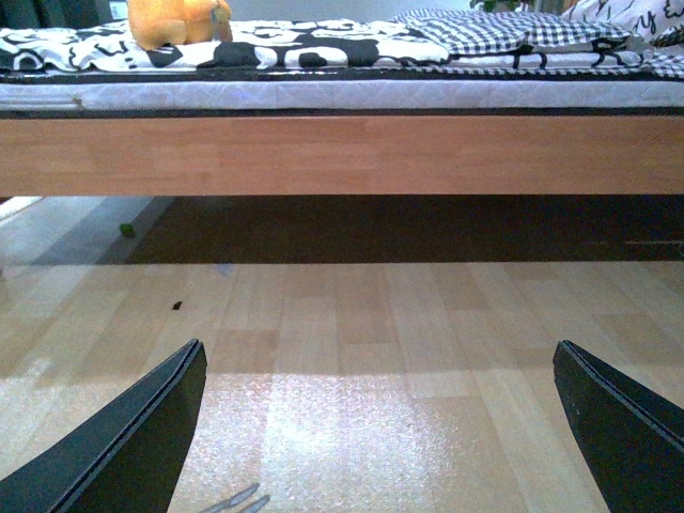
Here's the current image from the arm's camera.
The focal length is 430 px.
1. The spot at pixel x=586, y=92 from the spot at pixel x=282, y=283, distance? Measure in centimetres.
I'd say 80 centimetres.
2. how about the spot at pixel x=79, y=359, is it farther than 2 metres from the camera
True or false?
false
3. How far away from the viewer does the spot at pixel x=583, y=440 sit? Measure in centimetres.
9 centimetres.
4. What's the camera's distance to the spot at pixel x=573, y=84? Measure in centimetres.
Looks like 87 centimetres.
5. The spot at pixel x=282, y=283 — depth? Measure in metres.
Maybe 1.09 metres.
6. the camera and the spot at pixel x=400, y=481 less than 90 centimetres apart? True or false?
true
